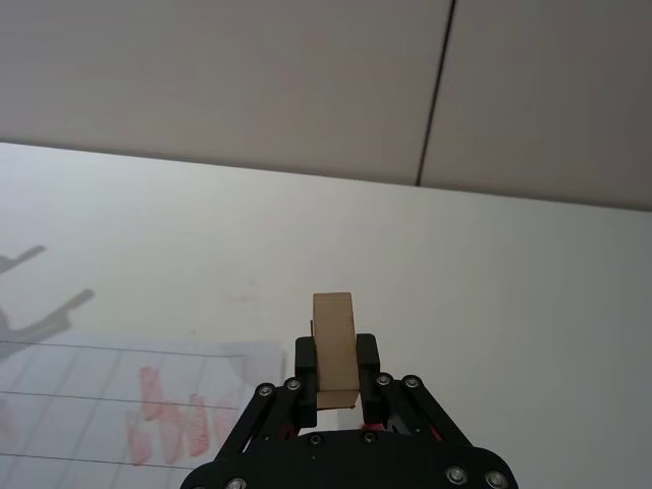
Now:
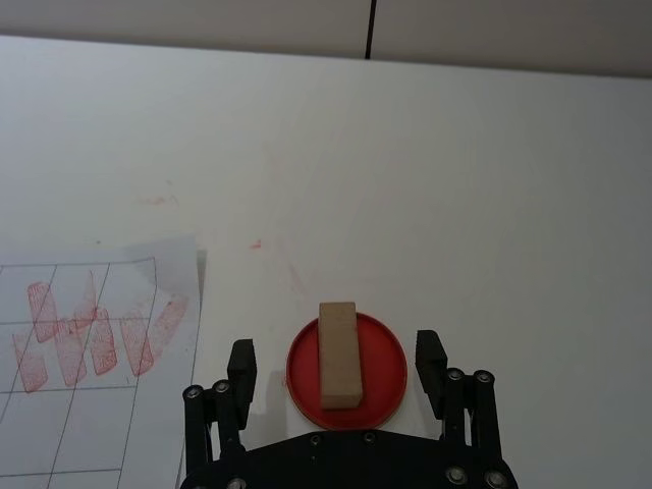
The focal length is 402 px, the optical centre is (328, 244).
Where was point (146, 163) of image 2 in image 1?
[240, 271]
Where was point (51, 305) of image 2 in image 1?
[157, 388]
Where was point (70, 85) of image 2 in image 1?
[184, 201]
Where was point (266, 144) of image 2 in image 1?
[338, 262]
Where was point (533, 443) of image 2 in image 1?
out of view
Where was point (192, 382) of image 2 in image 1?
hidden
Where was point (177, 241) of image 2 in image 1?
[264, 342]
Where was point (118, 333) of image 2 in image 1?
[211, 420]
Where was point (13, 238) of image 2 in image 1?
[132, 327]
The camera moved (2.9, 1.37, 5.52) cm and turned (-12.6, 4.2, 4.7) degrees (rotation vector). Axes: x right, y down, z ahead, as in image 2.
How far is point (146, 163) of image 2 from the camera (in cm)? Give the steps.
Match in image 1: (240, 271)
Lens distortion: small
Without the rotation = (240, 271) rotated by (12.6, -4.2, -4.7) degrees = (207, 190)
Disparity in x = 207 - 146 = 61 px
Pixels from centre = 207 - 328 = -121 px
Depth = (focal length * move right - pixels from centre * move ahead) / disparity = (402 * 2.9 - (-121) * 5.52) / 61 = (1165.8 - (-667.92)) / 61 = 1833.72 / 61 = 30.1 cm
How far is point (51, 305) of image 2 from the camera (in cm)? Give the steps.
Match in image 1: (157, 388)
Lens distortion: small
Without the rotation = (157, 388) rotated by (12.6, -4.2, -4.7) degrees = (141, 311)
Disparity in x = 141 - 51 = 90 px
Pixels from centre = 141 - 328 = -187 px
Depth = (focal length * move right - pixels from centre * move ahead) / disparity = (402 * 2.9 - (-187) * 5.52) / 90 = (1165.8 - (-1032.24)) / 90 = 2198.04 / 90 = 24.4 cm
